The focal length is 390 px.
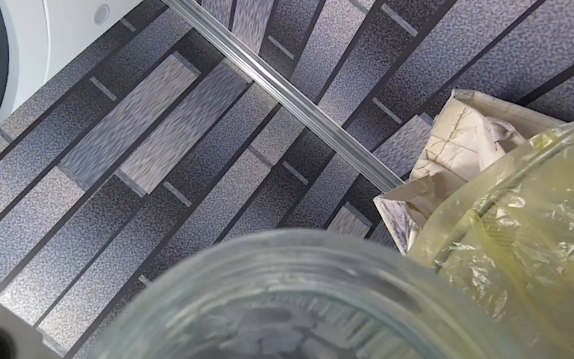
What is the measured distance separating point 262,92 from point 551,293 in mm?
750

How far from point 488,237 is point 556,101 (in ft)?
1.285

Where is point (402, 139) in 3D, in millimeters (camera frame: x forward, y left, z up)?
(845, -239, 73)

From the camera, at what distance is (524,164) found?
1.052ft

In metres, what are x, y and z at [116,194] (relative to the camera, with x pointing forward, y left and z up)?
(0.780, 0.357, -0.032)

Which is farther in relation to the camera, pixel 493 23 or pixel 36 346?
pixel 493 23

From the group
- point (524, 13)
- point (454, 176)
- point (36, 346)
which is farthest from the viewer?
point (454, 176)

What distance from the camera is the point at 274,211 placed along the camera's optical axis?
87.1 cm

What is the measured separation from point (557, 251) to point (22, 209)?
0.833m

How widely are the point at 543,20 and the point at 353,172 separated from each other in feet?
1.576

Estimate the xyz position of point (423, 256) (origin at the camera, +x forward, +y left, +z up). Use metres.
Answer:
(0.346, -0.118, -0.064)

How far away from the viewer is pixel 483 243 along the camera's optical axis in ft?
1.045

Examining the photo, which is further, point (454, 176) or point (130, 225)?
point (130, 225)

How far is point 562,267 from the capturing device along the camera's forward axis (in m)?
0.295

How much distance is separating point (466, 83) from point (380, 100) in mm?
171

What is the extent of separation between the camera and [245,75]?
94.5 centimetres

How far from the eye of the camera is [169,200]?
31.85 inches

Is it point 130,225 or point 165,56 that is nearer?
point 130,225

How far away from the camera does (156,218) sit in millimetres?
791

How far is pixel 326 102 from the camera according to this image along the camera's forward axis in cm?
90.7

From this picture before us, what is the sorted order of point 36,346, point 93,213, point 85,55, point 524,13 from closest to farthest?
point 36,346 < point 524,13 < point 93,213 < point 85,55

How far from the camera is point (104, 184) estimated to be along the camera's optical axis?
77.9 cm

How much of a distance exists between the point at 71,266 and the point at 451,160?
0.723m
